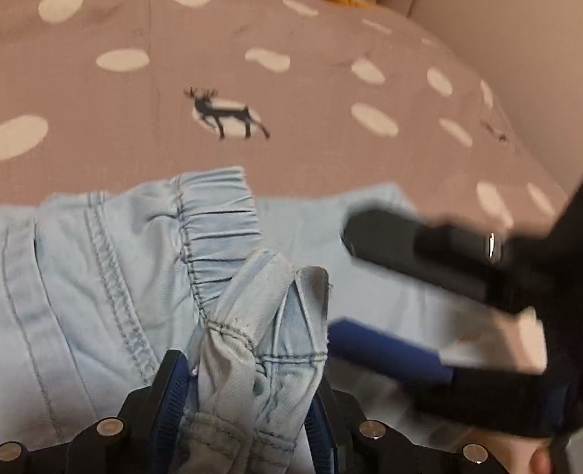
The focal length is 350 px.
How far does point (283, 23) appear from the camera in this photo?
1.659 feet

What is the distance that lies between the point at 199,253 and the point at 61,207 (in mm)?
69

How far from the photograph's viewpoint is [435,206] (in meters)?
0.330

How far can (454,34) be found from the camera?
1.212 m

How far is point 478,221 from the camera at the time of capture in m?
0.345

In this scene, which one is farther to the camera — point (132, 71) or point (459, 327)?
point (132, 71)

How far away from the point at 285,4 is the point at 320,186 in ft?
1.443

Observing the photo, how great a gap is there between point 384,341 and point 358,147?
0.843 feet

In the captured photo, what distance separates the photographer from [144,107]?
29.7cm

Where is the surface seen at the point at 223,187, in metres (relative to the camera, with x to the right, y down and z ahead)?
(-0.028, -0.021, 0.144)

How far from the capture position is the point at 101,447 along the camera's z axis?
2.23 inches

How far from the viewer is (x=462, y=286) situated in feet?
0.268

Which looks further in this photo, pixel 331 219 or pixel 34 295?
pixel 331 219

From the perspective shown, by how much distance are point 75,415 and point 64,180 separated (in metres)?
0.178

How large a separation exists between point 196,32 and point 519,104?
3.890 feet

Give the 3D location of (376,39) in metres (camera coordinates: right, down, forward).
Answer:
(0.178, -0.392, 0.607)

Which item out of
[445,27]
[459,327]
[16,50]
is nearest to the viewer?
[459,327]

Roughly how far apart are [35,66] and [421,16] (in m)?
1.573

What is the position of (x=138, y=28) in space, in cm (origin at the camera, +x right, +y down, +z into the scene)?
(-20.2, -30.2, 40.0)

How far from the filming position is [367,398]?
6.47 inches

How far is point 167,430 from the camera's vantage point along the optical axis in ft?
0.244

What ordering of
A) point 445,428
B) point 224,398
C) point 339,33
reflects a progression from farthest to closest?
point 339,33 > point 445,428 > point 224,398

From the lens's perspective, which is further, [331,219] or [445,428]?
[331,219]
